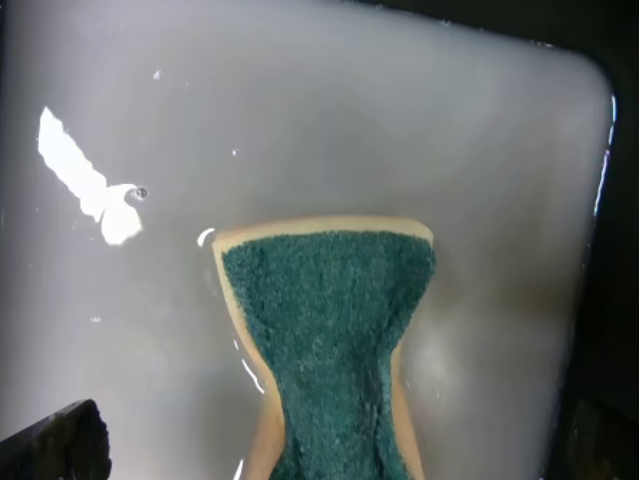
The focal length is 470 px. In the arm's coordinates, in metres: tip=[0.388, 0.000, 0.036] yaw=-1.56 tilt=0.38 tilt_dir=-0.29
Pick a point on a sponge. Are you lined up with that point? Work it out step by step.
Sponge: pixel (325, 275)
Spot straight below the gripper: (327, 396)
Error right in the image ≈ -0.001 m
Error up in the image ≈ 0.029 m
Image right, in the arm's axes = (cos(yaw), sin(yaw)) = (cos(-1.56), sin(-1.56)) = (0.011, -1.000)
Image up, in the arm's axes = (-sin(yaw), cos(yaw)) = (1.000, 0.011)
Move = error right * image right + error up * image up = -0.001 * (0.011, -1.000) + 0.029 * (1.000, 0.011) = (0.029, 0.001) m
Goal = tip + move = (0.388, 0.000) + (0.029, 0.001) = (0.417, 0.001) m
Length of the move = sqrt(0.029^2 + 0.001^2) = 0.029 m
Lined up (within 0.02 m)? 0.029 >= 0.02, so no
